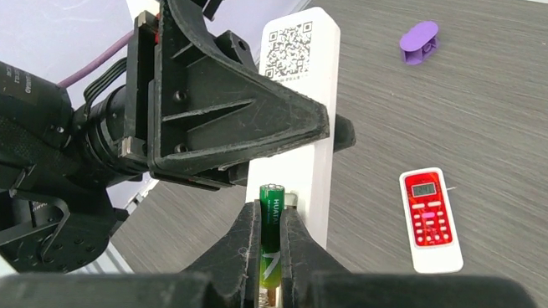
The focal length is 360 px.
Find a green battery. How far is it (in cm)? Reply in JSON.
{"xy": [270, 190], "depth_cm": 14.1}
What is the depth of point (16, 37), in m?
0.491
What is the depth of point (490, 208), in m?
0.433
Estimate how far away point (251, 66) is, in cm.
23.3
